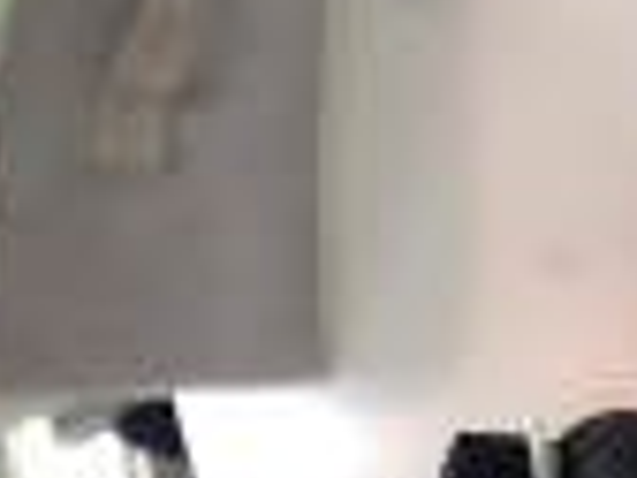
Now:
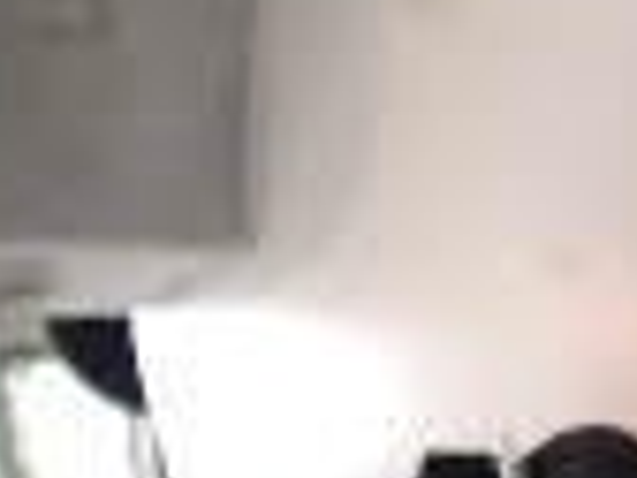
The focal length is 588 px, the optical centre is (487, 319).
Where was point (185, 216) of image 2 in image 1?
[267, 347]
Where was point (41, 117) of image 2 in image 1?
[127, 258]
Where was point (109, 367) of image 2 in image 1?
[129, 408]
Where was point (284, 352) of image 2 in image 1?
[365, 476]
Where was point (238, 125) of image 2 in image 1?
[310, 253]
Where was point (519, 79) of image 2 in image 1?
[613, 305]
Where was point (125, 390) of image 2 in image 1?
[144, 431]
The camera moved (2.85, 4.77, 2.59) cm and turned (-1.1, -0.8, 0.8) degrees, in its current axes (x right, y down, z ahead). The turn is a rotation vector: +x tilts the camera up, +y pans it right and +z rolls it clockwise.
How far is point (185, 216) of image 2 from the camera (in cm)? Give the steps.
In image 1: (267, 347)
Lens distortion: too large to triangulate
Estimated depth ~ 20.7 cm
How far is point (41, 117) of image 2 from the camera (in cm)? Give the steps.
In image 1: (127, 258)
Lens distortion: too large to triangulate
Estimated depth ~ 17.0 cm
